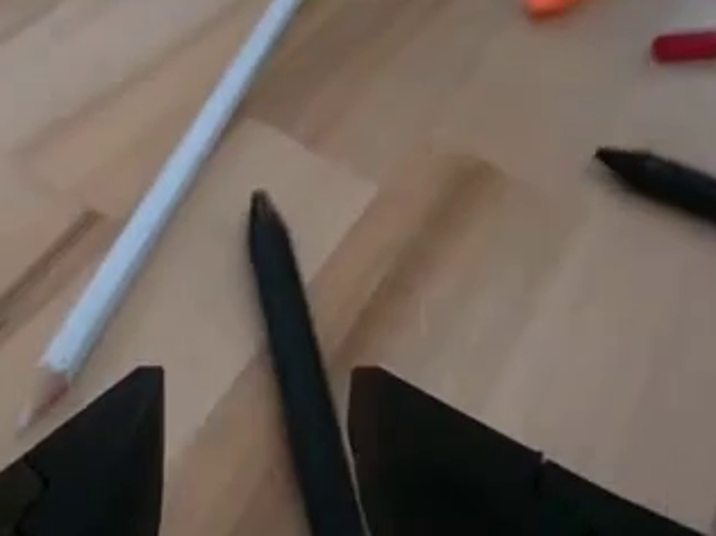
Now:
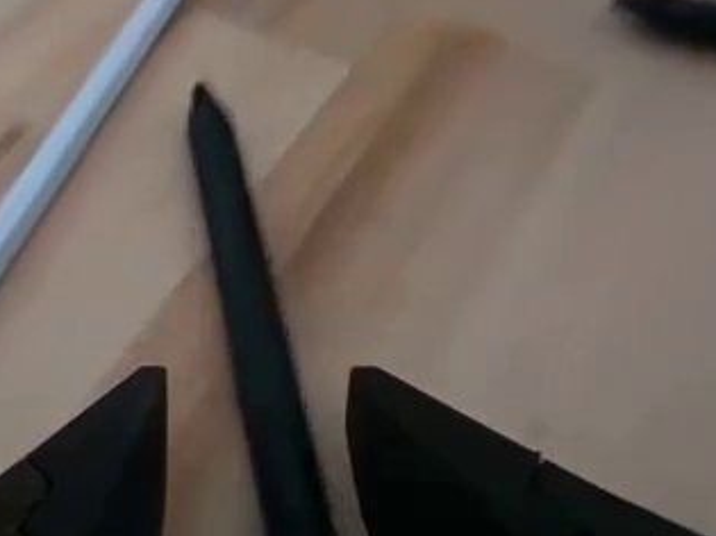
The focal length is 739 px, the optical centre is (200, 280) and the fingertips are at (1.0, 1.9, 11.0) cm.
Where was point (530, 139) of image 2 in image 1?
[528, 270]
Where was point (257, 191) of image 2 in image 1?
[308, 292]
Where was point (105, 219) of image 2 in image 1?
[176, 308]
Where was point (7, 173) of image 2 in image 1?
[90, 255]
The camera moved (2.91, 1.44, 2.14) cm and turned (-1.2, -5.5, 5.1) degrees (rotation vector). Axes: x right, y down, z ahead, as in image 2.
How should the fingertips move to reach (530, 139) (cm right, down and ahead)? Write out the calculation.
Match in image 1: (528, 270)
Lens distortion: small
With the camera's turn undone = (528, 270) rotated by (1.2, 5.5, -5.1) degrees = (614, 220)
Parallax in x = 614 - 530 = 84 px
Pixels from centre = 614 - 200 = 414 px
Depth = (focal length · move right - pixels from centre · move ahead) / parallax = (739 · 2.91 - 414 · 2.14) / 84 = (2150.49 - 885.96) / 84 = 1264.53 / 84 = 15.1 cm
Right of the camera = (x - centre x) · depth / focal length = (530 - 200) · 15.1 / 739 = 6.7 cm
Down from the camera = (y - centre y) · depth / focal length = (139 - 280) · 15.1 / 739 = -2.9 cm
Offset = (right, down, depth) - fingertips = (6.7, -2.9, 15.1) - (1.0, 1.9, 11.0) = (5.7, -4.8, 4.1) cm
If I closed now, would that point be between the fingertips? no
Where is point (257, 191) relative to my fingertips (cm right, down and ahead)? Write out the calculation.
Match in image 1: (308, 292)
Lens distortion: small
With the camera's turn undone = (308, 292) rotated by (1.2, 5.5, -5.1) degrees = (382, 264)
Parallax in x = 382 - 257 = 125 px
Pixels from centre = 382 - 200 = 182 px
Depth = (focal length · move right - pixels from centre · move ahead) / parallax = (739 · 2.91 - 182 · 2.14) / 125 = (2150.49 - 389.48) / 125 = 1761.01 / 125 = 14.1 cm
Right of the camera = (x - centre x) · depth / focal length = (257 - 200) · 14.1 / 739 = 1.1 cm
Down from the camera = (y - centre y) · depth / focal length = (191 - 280) · 14.1 / 739 = -1.7 cm
Offset = (right, down, depth) - fingertips = (1.1, -1.7, 14.1) - (1.0, 1.9, 11.0) = (0.1, -3.6, 3.1) cm
If I closed now, would that point be between the fingertips? no
